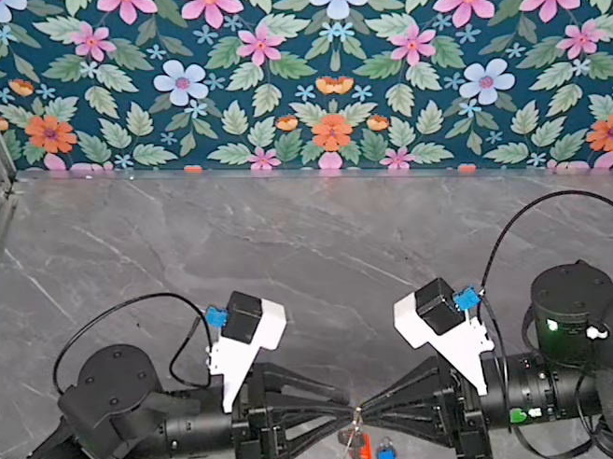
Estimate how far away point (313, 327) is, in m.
1.037
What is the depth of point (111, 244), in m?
1.136
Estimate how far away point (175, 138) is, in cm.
120.8
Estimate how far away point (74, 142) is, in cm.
121.7
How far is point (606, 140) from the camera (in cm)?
122.4
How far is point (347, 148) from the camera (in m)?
1.230
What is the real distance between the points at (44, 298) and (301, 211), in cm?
44.2
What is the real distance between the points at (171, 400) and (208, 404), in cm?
6.8
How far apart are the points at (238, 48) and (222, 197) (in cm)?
26.3
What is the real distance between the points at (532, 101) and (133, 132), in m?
0.689
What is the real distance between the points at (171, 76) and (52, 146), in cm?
27.8
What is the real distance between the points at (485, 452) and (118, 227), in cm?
80.0
